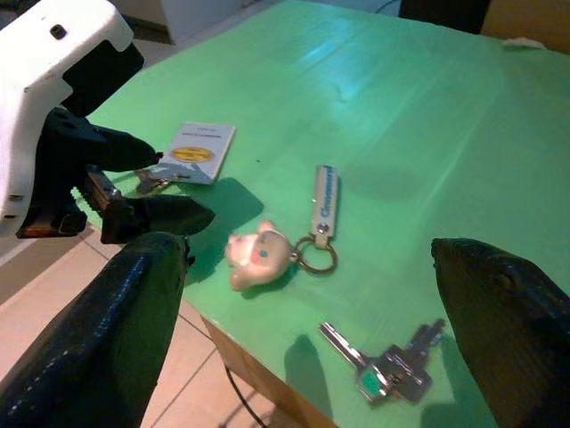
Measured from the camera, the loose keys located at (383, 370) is 173 millimeters away.
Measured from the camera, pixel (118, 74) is 152 millimeters away.
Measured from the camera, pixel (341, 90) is 356 millimeters away.
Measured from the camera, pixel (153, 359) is 76 millimeters away.
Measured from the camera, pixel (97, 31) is 133 millimeters away.
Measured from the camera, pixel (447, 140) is 294 millimeters away.
